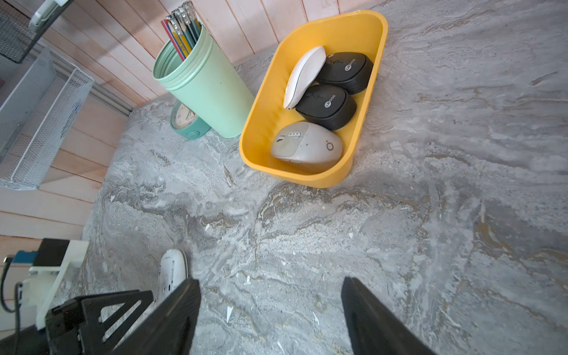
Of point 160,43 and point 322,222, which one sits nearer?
point 322,222

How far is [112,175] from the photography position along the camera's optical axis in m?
0.60

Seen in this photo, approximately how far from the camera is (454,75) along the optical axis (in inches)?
10.01

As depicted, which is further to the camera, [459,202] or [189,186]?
[189,186]

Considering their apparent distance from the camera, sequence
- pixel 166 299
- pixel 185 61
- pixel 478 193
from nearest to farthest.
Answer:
pixel 166 299
pixel 478 193
pixel 185 61

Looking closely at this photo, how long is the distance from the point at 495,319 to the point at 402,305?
6.7 cm

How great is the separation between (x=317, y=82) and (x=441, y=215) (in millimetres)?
246

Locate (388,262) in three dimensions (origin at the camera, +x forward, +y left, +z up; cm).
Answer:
(21.8, -12.8, -9.0)

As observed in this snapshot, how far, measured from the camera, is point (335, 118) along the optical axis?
0.28m

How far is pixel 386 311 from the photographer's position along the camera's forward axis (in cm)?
6.8

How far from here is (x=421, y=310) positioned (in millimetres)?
193

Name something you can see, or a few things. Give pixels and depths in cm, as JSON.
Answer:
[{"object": "pale grey mouse", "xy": [307, 145], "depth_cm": 27.0}, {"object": "shallow yellow plastic storage box", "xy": [325, 181], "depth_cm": 23.6}, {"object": "slim white mouse", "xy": [302, 77], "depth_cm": 31.3}]

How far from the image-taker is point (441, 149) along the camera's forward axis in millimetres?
232

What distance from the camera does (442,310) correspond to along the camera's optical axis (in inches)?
7.35

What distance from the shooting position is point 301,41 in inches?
13.30

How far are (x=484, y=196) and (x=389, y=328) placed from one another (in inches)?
9.00

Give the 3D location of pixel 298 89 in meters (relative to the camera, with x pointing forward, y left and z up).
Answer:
(0.313, -0.040, 0.126)

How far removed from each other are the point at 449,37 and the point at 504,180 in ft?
0.65
